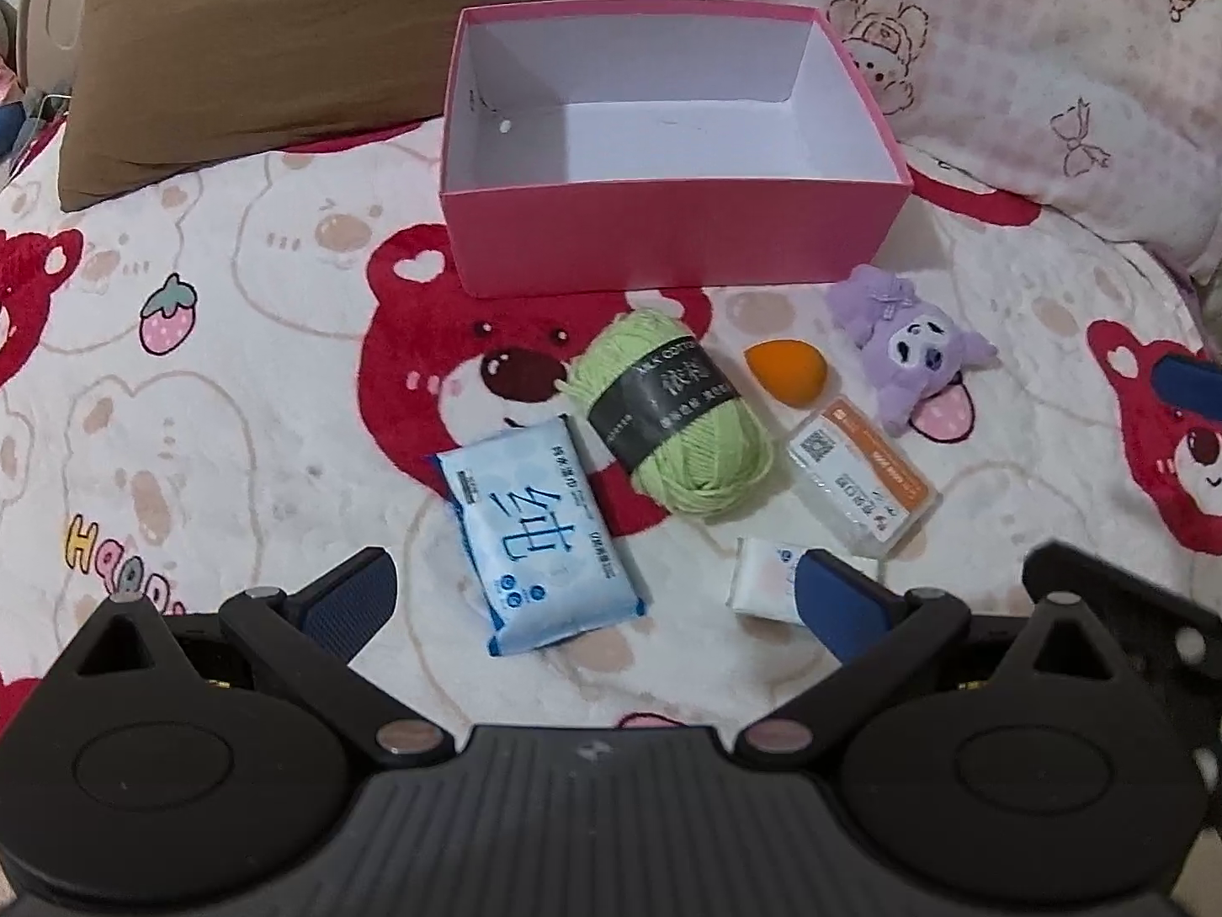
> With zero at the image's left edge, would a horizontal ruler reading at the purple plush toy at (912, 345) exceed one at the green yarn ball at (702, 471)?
yes
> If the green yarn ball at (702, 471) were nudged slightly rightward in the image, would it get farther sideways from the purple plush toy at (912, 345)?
no
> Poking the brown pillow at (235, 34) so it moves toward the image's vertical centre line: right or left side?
left
